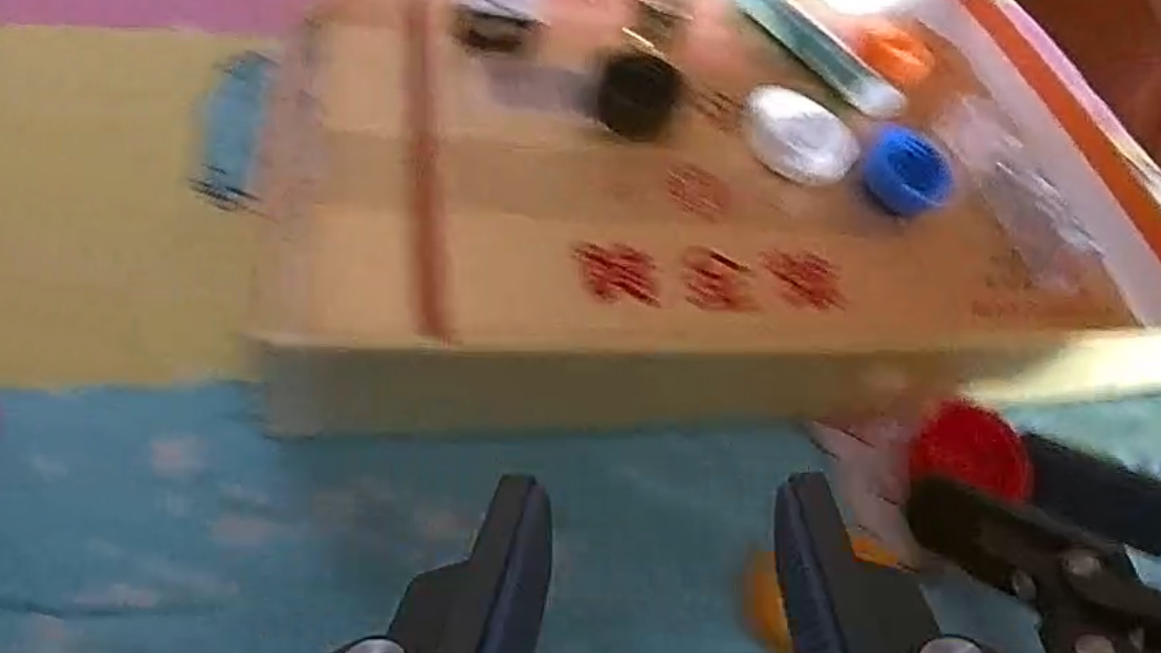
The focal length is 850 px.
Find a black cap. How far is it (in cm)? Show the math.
Location: (635, 91)
Opposite edges: (595, 81), (675, 108)
Span in the image = sqrt((675 - 595)^2 + (108 - 81)^2) = 84 px
True span: about 2.5 cm
Depth = focal length * true span / span in the image = 850 * 2.5 / 84 = 25.3 cm
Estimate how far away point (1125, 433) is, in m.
0.238
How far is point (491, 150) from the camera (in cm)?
22.3
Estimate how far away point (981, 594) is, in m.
0.182
